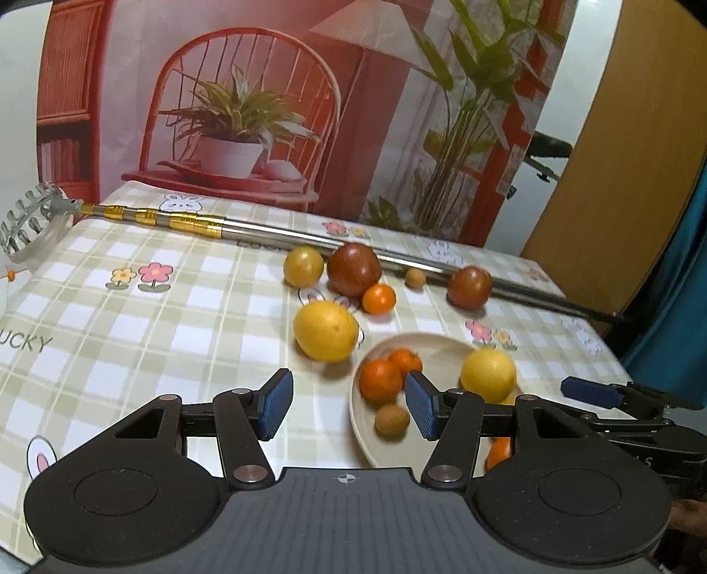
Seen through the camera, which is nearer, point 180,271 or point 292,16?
point 180,271

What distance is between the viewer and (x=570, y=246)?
24.31 inches

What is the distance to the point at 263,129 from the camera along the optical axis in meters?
0.578

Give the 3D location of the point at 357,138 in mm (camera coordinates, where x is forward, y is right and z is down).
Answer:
(628, 19, -327)

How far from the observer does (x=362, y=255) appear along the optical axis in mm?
355

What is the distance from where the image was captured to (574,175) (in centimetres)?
57.2

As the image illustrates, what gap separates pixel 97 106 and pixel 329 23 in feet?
1.605

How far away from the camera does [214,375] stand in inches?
9.66

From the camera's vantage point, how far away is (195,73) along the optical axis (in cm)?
46.9

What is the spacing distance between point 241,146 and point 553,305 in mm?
659

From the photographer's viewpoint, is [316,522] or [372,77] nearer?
[316,522]

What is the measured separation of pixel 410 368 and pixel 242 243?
26.1 cm

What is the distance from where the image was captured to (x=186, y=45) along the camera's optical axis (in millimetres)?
426

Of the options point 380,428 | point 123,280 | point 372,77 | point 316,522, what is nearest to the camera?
point 316,522

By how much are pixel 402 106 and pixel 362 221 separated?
0.933ft

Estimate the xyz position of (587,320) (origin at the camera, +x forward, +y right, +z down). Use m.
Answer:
(0.531, 0.475, 0.047)

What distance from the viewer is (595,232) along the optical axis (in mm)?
563

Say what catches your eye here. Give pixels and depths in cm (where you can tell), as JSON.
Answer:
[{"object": "tiny brown fruit", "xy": [416, 278], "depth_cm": 42.2}, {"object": "yellow citrus", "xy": [326, 330], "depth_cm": 26.4}, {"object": "checked tablecloth", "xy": [132, 318], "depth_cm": 25.9}, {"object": "long metal telescopic pole", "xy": [265, 232], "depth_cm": 39.9}, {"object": "yellow-green fruit", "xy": [303, 267], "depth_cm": 34.4}, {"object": "wooden door", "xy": [628, 155]}]
